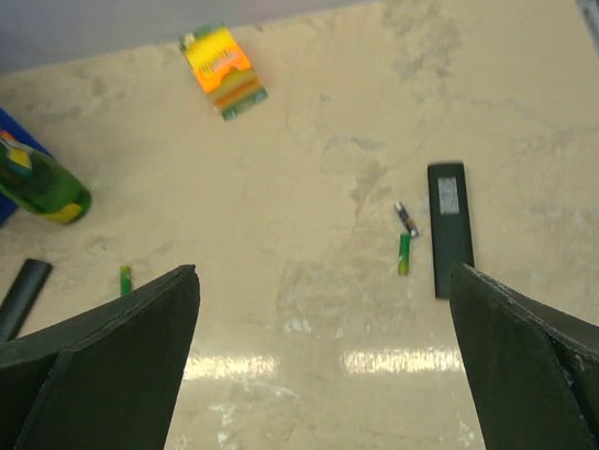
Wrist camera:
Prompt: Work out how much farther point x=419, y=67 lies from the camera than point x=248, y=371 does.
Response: 11.3 centimetres

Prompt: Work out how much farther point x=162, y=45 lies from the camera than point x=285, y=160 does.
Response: 16.4 centimetres

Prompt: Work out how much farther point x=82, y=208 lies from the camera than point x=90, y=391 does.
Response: 49.3 centimetres

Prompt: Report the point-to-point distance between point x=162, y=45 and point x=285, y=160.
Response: 33.5 centimetres

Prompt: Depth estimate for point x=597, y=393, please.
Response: 6.5 centimetres

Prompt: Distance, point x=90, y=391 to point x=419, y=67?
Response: 55.9 centimetres

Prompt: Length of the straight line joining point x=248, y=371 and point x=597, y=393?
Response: 40.4 centimetres

